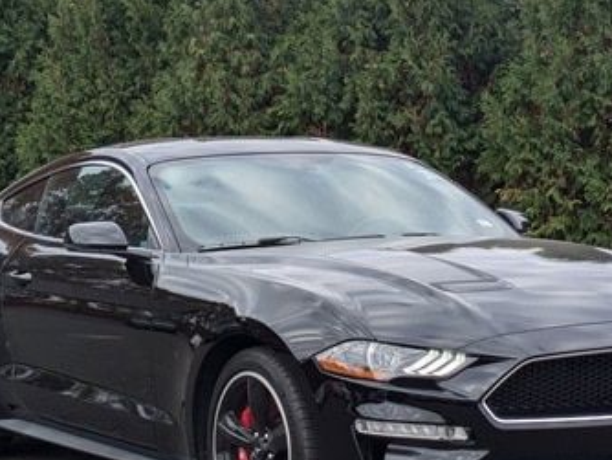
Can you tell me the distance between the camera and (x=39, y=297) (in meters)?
7.04

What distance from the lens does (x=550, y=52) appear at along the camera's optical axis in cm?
1471

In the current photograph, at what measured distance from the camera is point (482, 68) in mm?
15883

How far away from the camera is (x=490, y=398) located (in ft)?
16.6

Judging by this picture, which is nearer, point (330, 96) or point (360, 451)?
point (360, 451)

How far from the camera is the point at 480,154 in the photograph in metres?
15.4

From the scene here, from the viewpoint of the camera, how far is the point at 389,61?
1558cm

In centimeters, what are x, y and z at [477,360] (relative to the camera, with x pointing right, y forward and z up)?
(56, 509, -43)

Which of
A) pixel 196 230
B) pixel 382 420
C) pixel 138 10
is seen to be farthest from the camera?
pixel 138 10

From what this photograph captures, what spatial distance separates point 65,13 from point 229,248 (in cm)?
1326

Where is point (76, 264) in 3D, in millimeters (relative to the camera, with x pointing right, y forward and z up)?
(-1008, 6841, -153)

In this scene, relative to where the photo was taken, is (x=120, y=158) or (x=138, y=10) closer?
(x=120, y=158)

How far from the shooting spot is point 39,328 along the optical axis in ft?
23.0

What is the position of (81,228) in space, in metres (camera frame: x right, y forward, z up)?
(-0.93, 6.44, 0.01)

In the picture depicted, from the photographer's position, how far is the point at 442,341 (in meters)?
5.15

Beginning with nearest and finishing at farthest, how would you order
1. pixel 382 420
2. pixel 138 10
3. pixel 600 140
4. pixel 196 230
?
pixel 382 420 < pixel 196 230 < pixel 600 140 < pixel 138 10

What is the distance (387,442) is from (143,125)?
13035 mm

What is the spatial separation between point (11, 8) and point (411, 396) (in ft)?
52.2

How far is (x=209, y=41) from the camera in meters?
17.0

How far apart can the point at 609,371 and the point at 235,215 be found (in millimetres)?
1996

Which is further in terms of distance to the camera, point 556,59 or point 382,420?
point 556,59

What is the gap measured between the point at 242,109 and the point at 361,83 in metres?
1.68

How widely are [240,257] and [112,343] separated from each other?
715 millimetres
